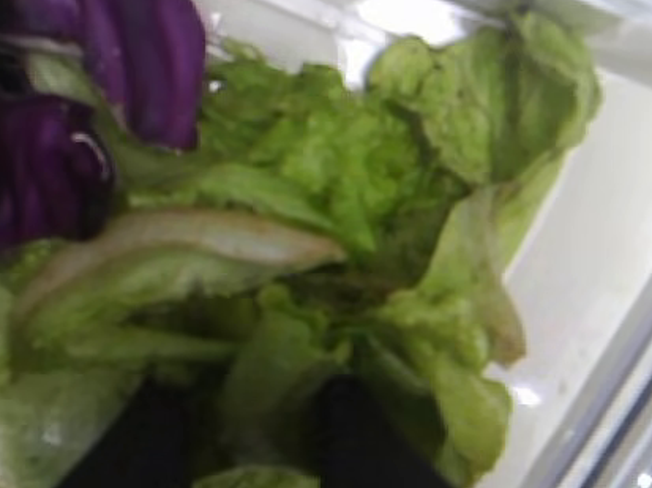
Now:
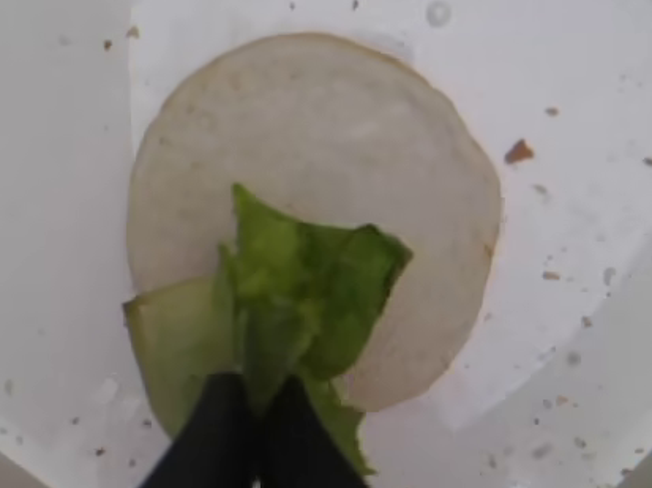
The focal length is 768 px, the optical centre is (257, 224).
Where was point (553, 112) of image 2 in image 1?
out of view
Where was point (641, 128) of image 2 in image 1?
out of view
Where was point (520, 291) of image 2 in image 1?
out of view
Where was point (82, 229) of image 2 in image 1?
out of view
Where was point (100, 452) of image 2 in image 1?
out of view
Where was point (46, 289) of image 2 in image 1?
out of view
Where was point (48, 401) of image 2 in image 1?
out of view
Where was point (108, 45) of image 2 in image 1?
out of view
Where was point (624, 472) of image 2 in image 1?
out of view
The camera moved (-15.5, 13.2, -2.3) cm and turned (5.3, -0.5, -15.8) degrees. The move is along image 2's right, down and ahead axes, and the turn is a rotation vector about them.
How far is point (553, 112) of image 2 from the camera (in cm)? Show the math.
Match in image 1: out of view, so can't triangulate
Estimated depth ≈ 19.4 cm
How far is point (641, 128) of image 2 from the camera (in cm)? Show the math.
Match in image 1: out of view, so can't triangulate
Estimated depth ≈ 19.2 cm
